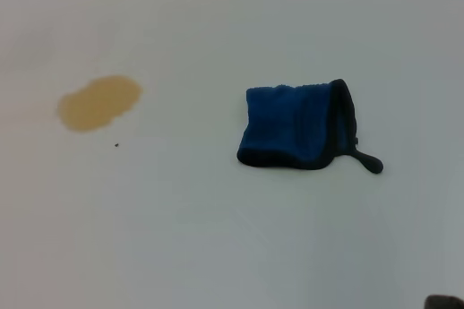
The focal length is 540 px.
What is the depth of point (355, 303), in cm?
48.3
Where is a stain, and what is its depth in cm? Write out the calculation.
Pixel: (90, 108)
Edge pixels: (63, 122), (136, 83)
Apparent size = √((136 - 63)² + (122 - 83)²) = 83 px
True size ≈ 9.2 cm
Depth = focal length × true size / apparent size = 540 × 9.2 / 83 = 59.9 cm
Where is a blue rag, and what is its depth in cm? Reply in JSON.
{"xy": [301, 126], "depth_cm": 57.6}
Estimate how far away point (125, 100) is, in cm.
62.0
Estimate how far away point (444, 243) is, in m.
0.514
